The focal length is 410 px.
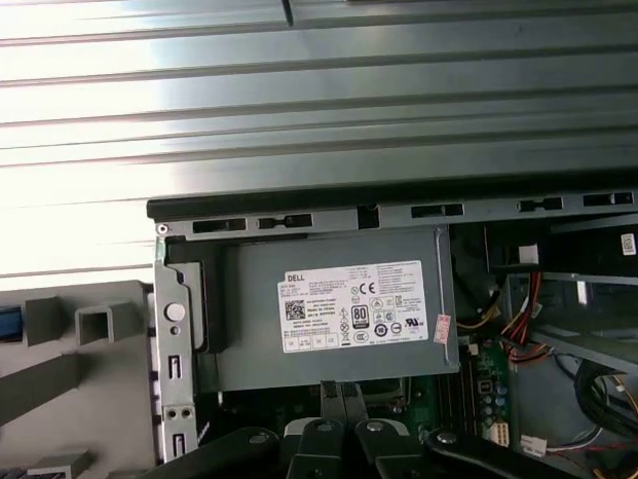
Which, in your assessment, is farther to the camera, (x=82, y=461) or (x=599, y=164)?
(x=599, y=164)

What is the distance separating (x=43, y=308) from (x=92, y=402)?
9.4 centimetres

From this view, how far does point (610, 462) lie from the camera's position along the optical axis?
1.179ft

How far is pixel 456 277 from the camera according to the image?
0.366m

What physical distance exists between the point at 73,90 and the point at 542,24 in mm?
455

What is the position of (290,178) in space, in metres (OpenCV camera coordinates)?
(-0.027, -0.057, 0.380)

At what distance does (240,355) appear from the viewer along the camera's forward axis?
0.213 m

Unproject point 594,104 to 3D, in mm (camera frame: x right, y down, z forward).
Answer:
(267, -131, 392)

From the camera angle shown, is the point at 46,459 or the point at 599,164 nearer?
the point at 46,459

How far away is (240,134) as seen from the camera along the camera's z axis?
1.249 ft

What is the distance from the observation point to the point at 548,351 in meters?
0.336

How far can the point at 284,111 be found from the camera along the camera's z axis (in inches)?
15.07

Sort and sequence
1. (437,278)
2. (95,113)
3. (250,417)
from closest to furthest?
(437,278)
(250,417)
(95,113)

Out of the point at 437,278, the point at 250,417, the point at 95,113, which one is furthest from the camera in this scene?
the point at 95,113

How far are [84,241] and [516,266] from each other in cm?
35.8

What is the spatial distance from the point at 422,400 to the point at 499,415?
0.069m

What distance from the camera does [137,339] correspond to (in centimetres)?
36.3

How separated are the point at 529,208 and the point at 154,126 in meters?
0.325

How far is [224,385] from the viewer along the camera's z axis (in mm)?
212

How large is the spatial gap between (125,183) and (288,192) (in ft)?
0.772

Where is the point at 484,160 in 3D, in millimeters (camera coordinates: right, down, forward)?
(157, -75, 386)

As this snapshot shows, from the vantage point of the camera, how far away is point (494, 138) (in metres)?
0.387

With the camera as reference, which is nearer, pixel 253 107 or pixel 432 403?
pixel 432 403
